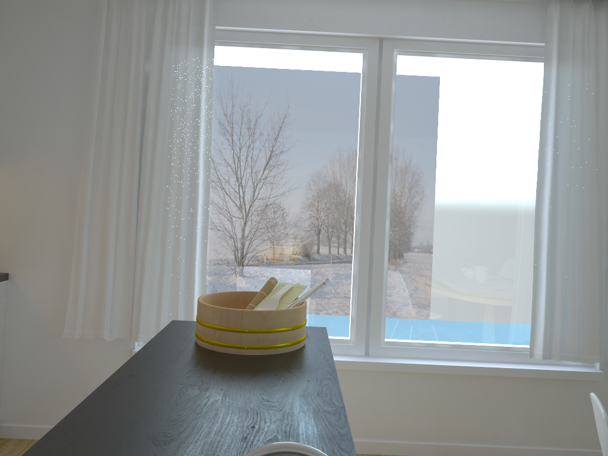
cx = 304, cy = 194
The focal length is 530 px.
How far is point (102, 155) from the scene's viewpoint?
3.03 metres

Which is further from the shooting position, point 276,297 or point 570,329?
point 570,329

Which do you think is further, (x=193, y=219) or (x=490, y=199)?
(x=490, y=199)

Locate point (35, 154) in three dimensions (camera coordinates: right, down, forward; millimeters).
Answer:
(-1575, -236, 3087)

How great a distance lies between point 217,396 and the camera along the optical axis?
4.13ft

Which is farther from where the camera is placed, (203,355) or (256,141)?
(256,141)

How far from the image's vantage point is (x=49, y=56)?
10.2ft

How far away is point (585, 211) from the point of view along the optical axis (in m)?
3.03

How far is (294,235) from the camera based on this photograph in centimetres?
319

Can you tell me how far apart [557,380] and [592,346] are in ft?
1.00

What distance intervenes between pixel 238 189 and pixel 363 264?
0.88 m

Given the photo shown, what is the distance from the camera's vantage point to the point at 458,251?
3196 mm

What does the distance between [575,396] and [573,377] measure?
140 mm

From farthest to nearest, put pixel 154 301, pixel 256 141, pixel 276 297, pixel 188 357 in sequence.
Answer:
pixel 256 141 > pixel 154 301 > pixel 276 297 > pixel 188 357

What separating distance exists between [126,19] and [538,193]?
2.62 m

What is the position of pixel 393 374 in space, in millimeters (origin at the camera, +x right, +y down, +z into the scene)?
(524, 1055, 3079)

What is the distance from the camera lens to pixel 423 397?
121 inches

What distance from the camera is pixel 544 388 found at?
309cm

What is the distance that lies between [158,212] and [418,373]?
1774 mm

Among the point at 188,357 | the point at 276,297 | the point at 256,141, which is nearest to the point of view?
the point at 188,357

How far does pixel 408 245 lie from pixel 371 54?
1180mm

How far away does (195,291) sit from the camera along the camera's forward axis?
2.99 meters

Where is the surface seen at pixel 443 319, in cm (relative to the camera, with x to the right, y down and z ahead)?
(84, 75, 318)
